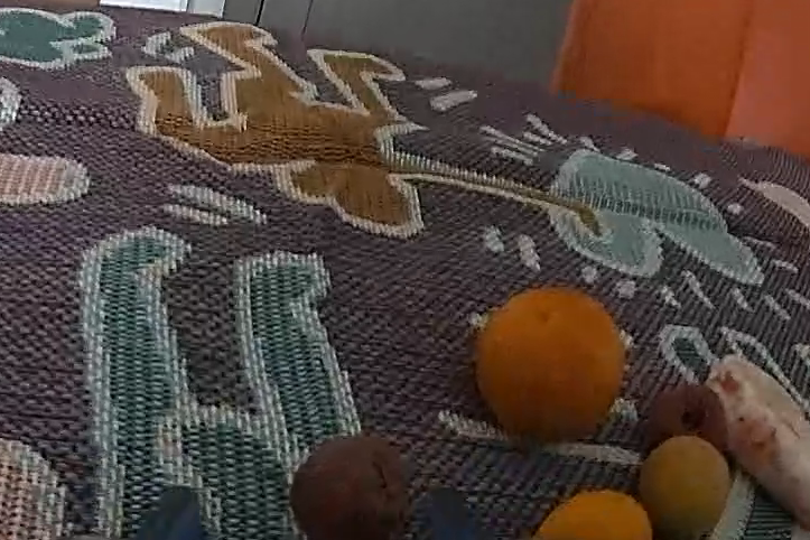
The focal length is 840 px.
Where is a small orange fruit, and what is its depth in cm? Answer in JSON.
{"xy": [551, 352], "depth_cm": 20.5}
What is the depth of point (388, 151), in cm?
32.6
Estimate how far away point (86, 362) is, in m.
0.195
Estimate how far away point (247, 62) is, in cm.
37.0
